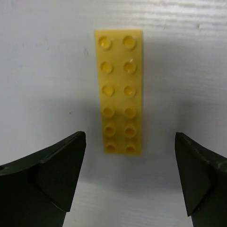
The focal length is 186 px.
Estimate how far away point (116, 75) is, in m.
0.132
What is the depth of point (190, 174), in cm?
10.4
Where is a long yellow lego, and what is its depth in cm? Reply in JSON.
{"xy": [119, 92], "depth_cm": 13.6}
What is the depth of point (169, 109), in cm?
14.4
